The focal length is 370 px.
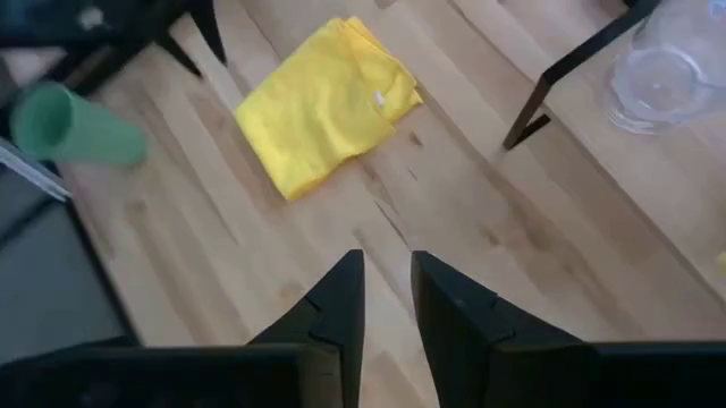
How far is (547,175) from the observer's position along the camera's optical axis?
41.1cm

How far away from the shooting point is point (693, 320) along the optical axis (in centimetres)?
36.6

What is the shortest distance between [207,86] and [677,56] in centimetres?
52.0

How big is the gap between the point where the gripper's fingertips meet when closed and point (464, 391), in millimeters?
43

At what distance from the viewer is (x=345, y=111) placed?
1.497 ft

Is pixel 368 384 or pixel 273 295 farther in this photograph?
pixel 273 295

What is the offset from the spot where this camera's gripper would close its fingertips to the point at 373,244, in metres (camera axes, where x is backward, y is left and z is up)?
(-0.335, -0.005, -0.032)

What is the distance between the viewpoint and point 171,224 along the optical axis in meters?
0.507

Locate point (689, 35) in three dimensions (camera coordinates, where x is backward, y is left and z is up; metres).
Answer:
(-0.256, -0.230, 0.117)

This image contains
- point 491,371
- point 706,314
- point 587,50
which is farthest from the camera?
point 706,314

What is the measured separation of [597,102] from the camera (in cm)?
26.8

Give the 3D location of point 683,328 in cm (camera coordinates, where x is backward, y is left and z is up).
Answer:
(-36.7, -32.4, -12.6)

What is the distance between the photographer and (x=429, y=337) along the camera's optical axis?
0.299 feet

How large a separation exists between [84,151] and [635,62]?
55.9 cm

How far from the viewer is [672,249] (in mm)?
251

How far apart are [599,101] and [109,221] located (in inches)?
23.95

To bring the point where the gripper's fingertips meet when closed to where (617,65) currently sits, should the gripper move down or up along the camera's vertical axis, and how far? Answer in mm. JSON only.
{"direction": "up", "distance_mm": 115}

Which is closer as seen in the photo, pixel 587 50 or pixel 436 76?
pixel 587 50

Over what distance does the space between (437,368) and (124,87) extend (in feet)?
2.096

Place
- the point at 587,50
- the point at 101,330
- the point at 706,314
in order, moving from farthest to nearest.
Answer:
1. the point at 101,330
2. the point at 706,314
3. the point at 587,50

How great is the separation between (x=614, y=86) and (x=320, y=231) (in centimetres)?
32.8

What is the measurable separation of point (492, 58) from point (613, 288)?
0.290 metres

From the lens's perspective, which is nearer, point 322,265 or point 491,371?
point 491,371

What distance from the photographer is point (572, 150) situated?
16.09 inches

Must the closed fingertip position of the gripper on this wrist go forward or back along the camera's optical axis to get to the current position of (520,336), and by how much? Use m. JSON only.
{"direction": "back", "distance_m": 0.048}

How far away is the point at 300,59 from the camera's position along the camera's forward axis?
0.473 meters

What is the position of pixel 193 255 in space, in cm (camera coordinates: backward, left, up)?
(-49.5, 22.6, -7.2)
